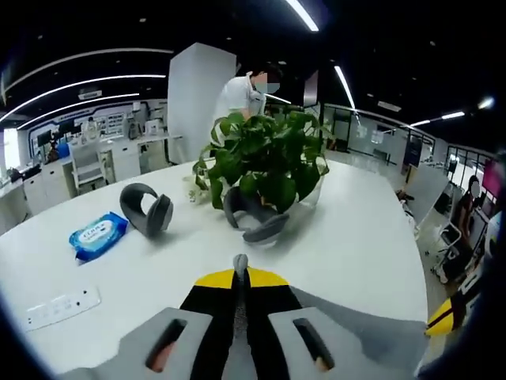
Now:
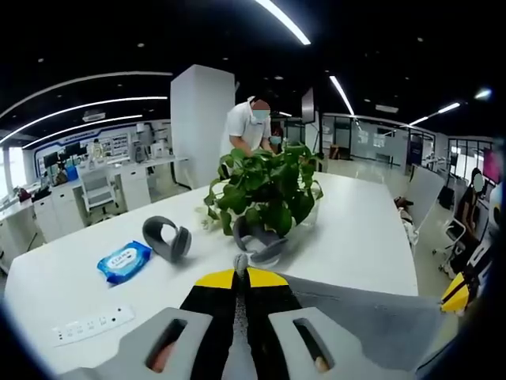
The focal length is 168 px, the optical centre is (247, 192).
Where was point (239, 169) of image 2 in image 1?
[235, 133]
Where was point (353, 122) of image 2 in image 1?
[353, 115]
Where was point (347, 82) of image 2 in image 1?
[351, 74]
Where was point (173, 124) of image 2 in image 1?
[169, 103]
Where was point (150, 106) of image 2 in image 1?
[148, 84]
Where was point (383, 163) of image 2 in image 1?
[380, 160]
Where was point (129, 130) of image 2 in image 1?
[125, 108]
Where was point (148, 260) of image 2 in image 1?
[123, 234]
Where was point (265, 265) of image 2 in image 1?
[260, 246]
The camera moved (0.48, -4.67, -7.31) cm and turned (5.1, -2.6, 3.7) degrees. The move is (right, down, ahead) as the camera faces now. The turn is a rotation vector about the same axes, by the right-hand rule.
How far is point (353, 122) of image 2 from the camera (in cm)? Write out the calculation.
Match in image 1: (353, 115)
Lens distortion: too large to triangulate
Depth by eye: about 522.1 cm
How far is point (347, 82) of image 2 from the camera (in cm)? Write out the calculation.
Match in image 1: (351, 74)
Lens distortion: too large to triangulate
Depth by eye: about 305.6 cm
